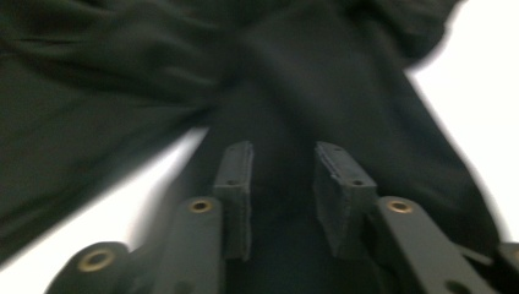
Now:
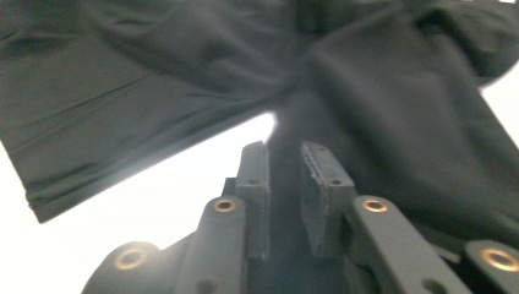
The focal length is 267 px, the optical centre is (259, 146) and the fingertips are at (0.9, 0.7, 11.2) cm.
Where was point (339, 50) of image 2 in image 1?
[278, 42]
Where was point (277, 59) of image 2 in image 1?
[216, 57]
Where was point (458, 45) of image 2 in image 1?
[388, 30]
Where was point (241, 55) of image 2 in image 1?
[183, 56]
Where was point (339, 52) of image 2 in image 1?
[278, 44]
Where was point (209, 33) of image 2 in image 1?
[151, 36]
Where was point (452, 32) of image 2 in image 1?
[382, 18]
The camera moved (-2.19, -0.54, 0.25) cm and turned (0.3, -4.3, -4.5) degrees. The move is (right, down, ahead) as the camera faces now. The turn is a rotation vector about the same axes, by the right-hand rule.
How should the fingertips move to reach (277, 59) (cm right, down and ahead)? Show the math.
Same point in image 1: (216, 57)
Lens distortion: small
With the camera's turn undone = (216, 57) rotated by (-0.3, 4.3, 4.5) degrees = (243, 57)
Shift in x = 243 - 277 = -34 px
Pixels from centre = 243 - 259 = -16 px
Depth = (focal length * move right - pixels from centre * move ahead) / shift = (267 * (-2.19) - (-16) * 0.25) / (-34) = (-584.73 - (-4)) / (-34) = -580.73 / (-34) = 17.1 cm
Right of the camera = (x - centre x) * depth / focal length = (277 - 259) * 17.1 / 267 = 1.2 cm
Down from the camera = (y - centre y) * depth / focal length = (59 - 146) * 17.1 / 267 = -5.6 cm
Offset = (right, down, depth) - fingertips = (1.2, -5.6, 17.1) - (0.9, 0.7, 11.2) = (0.3, -6.3, 5.9) cm
Between the fingers? no
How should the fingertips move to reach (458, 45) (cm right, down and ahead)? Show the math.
Same point in image 1: (388, 30)
Lens distortion: small
With the camera's turn undone = (388, 30) rotated by (-0.3, 4.3, 4.5) degrees = (423, 39)
Shift in x = 423 - 458 = -35 px
Pixels from centre = 423 - 259 = 164 px
Depth = (focal length * move right - pixels from centre * move ahead) / shift = (267 * (-2.19) - 164 * 0.25) / (-35) = (-584.73 - 41) / (-35) = -625.73 / (-35) = 17.9 cm
Right of the camera ~ 13.5 cm
Down from the camera ~ -6.8 cm
Offset = (right, down, depth) - fingertips = (13.5, -6.8, 17.9) - (0.9, 0.7, 11.2) = (12.6, -7.5, 6.7) cm
Between the fingers? no
